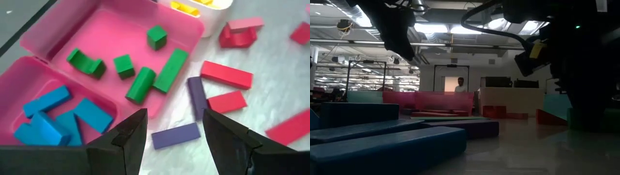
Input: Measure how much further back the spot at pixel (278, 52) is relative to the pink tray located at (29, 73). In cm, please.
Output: Roughly 5.2 centimetres.
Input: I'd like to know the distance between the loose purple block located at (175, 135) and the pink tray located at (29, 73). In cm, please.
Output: Roughly 26.5 centimetres.
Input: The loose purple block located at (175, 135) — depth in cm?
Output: Roughly 24.7 centimetres.
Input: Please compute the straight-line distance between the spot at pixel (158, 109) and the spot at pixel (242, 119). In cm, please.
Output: Roughly 14.6 centimetres.
